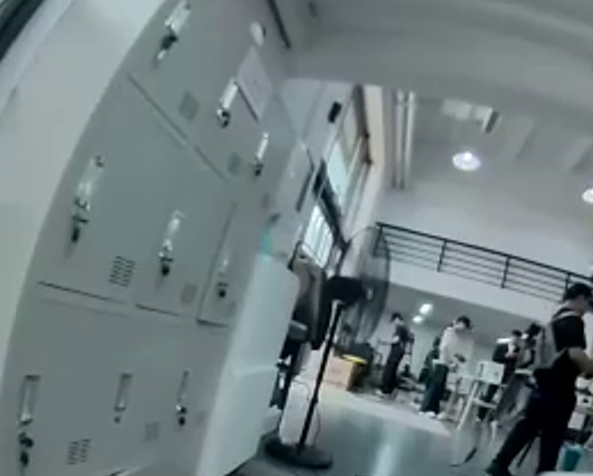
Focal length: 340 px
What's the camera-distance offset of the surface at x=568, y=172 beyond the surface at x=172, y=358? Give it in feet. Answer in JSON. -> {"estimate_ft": 13.2}
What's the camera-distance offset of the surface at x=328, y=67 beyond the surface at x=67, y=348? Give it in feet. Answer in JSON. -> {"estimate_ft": 5.2}
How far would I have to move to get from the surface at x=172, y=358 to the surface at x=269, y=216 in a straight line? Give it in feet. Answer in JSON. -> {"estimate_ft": 2.4}
